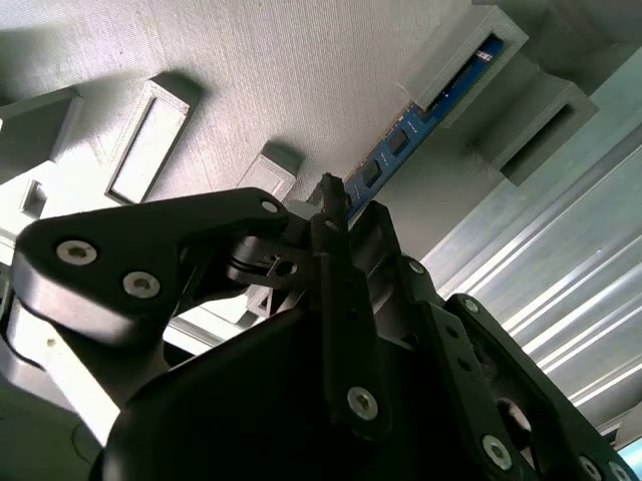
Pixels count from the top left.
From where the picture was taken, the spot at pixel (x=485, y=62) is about 12.1 centimetres away.
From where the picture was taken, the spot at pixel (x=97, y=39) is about 14.3 centimetres away.
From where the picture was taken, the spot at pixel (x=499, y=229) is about 18.8 centimetres away.
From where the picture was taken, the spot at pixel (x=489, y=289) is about 20.6 centimetres away.
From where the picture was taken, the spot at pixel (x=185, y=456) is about 5.4 centimetres away.
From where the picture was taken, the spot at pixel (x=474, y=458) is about 6.3 centimetres away.
